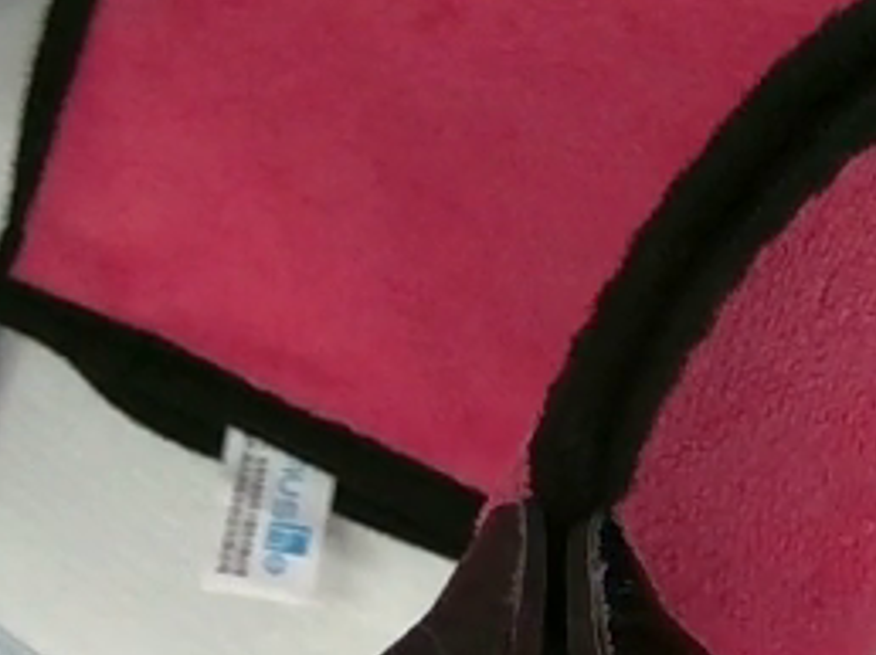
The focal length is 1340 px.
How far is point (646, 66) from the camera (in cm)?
21.7
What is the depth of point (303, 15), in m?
0.220
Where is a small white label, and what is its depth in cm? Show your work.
Pixel: (283, 493)
Edge pixels: (230, 512), (324, 528)
Apparent size = √((324 − 230)² + (528 − 512)²) = 95 px
Real size ≈ 1.8 cm
Depth = focal length × real size / apparent size = 1340 × 1.8 / 95 = 25.4 cm
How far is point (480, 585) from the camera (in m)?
0.117
